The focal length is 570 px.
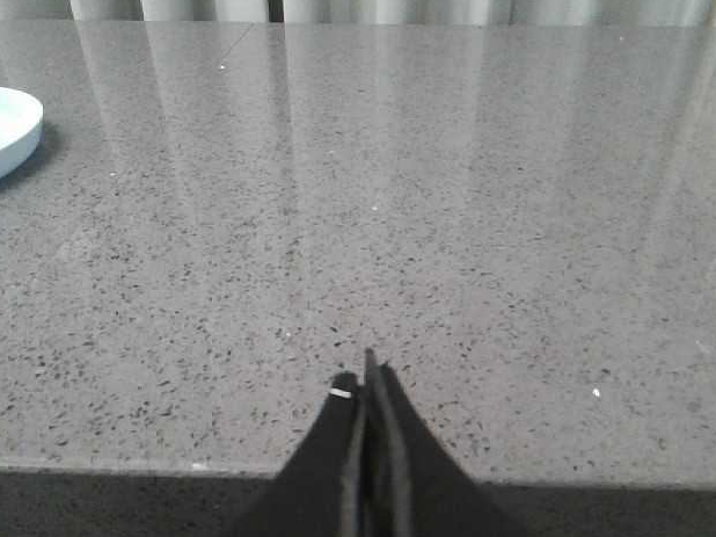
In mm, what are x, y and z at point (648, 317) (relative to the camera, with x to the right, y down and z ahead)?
(116, 19, 230)

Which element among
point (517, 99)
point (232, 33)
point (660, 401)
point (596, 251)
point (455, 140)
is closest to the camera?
point (660, 401)

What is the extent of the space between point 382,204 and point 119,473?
0.612 ft

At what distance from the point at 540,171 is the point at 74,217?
0.262m

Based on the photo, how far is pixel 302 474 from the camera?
0.077m

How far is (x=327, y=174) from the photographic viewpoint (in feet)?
1.112

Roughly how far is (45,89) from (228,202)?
268 mm

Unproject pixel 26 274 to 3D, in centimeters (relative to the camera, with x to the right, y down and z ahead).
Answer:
(-14.5, 0.2, 25.1)

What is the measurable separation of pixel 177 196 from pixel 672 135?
327 millimetres

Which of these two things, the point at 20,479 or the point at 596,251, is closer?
the point at 20,479

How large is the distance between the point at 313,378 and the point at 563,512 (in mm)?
88

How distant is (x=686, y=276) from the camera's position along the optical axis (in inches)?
10.00

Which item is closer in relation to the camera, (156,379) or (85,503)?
(85,503)

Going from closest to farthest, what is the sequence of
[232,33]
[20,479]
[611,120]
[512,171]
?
1. [20,479]
2. [512,171]
3. [611,120]
4. [232,33]

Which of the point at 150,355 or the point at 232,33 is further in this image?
the point at 232,33

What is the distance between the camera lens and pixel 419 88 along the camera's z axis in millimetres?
478

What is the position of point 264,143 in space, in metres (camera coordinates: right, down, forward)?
(-0.062, -0.083, 0.378)

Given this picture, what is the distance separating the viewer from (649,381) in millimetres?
201

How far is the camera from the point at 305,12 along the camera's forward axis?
702 millimetres

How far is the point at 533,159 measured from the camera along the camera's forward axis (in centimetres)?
35.9

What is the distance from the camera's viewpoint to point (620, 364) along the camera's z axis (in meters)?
0.208

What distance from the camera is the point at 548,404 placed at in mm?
192

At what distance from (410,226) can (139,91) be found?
11.82 inches
